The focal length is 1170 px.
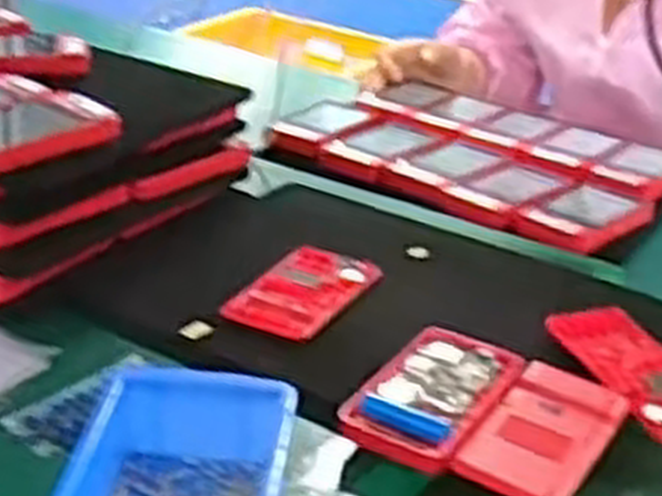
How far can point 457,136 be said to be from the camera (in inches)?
43.51

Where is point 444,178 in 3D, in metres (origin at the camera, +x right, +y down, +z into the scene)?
(0.098, -0.060, 1.024)

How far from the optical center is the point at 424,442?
2.120 feet

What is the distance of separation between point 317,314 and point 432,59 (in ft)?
1.766

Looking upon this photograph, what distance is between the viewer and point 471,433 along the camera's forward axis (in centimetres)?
65.2

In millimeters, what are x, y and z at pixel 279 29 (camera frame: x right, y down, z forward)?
(-122, -521, 2773)

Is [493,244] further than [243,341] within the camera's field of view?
Yes

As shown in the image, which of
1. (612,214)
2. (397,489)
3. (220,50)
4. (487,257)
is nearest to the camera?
(397,489)

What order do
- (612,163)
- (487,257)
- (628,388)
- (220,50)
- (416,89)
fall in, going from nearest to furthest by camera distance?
(628,388) → (487,257) → (612,163) → (416,89) → (220,50)

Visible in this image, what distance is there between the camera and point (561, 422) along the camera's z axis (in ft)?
2.189

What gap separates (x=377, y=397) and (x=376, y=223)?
0.900ft

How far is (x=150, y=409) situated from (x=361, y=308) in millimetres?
198

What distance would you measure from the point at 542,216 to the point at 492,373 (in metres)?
0.274

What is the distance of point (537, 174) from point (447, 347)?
35.5cm

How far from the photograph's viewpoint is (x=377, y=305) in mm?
785

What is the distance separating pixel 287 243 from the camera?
862mm

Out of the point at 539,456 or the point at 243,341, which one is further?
the point at 243,341

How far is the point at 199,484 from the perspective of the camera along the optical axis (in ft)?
2.007

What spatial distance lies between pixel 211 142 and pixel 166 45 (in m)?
1.990

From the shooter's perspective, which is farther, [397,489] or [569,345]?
[569,345]

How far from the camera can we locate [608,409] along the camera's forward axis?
0.689 m

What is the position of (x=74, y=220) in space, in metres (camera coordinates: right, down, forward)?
(-0.180, -0.019, 0.811)

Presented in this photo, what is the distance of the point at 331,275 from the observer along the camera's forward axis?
0.812 meters
